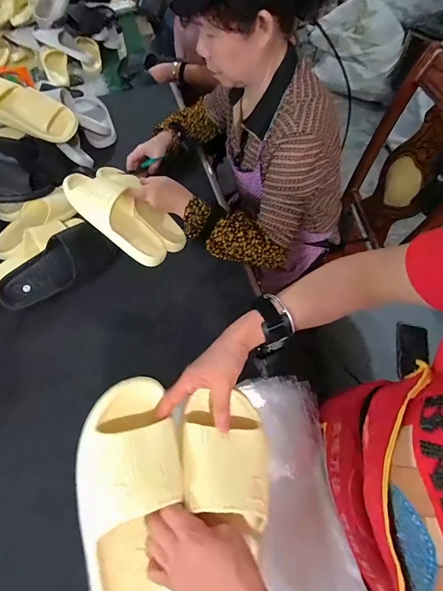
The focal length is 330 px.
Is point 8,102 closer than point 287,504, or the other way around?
point 287,504

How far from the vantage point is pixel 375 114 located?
2.114 metres

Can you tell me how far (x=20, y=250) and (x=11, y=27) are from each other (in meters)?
1.317

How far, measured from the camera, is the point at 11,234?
724 mm

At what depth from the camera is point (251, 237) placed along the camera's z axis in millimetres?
691

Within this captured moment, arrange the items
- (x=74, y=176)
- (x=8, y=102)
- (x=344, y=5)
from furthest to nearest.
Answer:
(x=344, y=5), (x=8, y=102), (x=74, y=176)

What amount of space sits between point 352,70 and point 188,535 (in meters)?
2.798

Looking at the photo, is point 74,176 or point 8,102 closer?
point 74,176

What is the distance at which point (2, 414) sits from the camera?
0.607 m

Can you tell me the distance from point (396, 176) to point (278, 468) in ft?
2.812

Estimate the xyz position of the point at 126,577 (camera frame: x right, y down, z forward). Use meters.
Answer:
(-0.095, 0.275, 0.339)

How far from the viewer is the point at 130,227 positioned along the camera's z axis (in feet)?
2.192

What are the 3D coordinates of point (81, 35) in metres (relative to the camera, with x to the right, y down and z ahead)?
(-0.620, -1.153, 1.352)

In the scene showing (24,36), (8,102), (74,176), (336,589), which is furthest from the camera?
(24,36)

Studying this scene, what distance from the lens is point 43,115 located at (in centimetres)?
75.1

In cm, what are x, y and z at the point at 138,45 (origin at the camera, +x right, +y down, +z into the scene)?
(-37.3, -112.4, 138.6)

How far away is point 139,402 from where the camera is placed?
37.7 cm

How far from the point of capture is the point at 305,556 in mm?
465

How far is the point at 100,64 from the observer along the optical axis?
1379mm

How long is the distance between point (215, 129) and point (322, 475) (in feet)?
2.834

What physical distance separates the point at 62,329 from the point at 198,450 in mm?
448

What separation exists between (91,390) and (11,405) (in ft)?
0.477

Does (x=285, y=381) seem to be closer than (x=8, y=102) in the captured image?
Yes
